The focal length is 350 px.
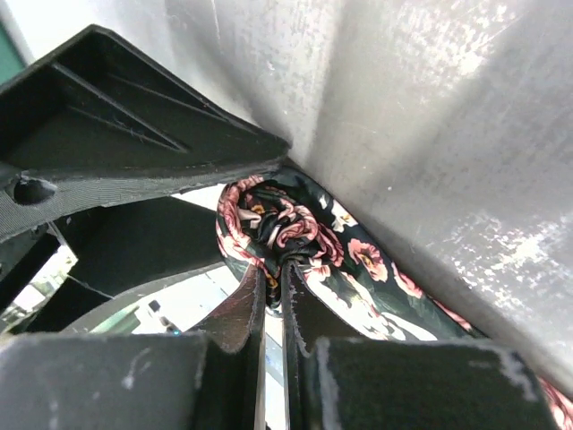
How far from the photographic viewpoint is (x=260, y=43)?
0.111m

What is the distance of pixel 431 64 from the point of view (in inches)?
3.09

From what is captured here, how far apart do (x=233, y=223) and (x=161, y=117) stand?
4.5 cm

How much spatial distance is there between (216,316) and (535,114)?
0.083 meters

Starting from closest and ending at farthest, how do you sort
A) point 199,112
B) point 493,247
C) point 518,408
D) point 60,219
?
point 518,408 < point 493,247 < point 199,112 < point 60,219

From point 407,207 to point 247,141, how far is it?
58 mm

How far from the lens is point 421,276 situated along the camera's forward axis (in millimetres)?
125

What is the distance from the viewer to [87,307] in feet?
0.496

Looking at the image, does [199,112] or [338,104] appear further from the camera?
[199,112]

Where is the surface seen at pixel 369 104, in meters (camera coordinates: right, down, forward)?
(0.023, -0.031, 0.097)

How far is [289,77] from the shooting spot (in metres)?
0.111

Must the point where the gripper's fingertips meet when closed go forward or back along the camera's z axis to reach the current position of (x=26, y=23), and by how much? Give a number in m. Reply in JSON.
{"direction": "forward", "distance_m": 0.120}

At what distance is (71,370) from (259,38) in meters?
0.106

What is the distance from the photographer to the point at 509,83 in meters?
0.070

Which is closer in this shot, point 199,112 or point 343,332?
point 343,332

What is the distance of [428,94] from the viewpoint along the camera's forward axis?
0.273 feet

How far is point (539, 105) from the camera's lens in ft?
0.226

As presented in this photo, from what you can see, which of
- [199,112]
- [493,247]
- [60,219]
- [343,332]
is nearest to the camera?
[343,332]

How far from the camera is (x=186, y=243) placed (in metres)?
0.171

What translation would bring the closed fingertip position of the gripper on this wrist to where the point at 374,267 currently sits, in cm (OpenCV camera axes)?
(3.6, -0.2, -2.0)

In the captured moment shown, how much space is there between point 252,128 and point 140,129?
0.123 ft

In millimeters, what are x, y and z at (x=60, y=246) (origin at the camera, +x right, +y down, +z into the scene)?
(-106, 14, 164)

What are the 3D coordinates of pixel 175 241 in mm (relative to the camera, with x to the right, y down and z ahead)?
(-54, 11, 171)

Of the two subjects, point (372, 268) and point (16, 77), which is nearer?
point (16, 77)

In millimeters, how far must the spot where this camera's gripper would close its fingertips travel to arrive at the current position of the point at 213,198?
71

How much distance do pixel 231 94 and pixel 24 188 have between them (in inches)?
3.09

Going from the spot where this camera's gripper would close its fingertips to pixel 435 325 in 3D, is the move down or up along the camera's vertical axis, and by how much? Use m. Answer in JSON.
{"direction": "down", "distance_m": 0.018}
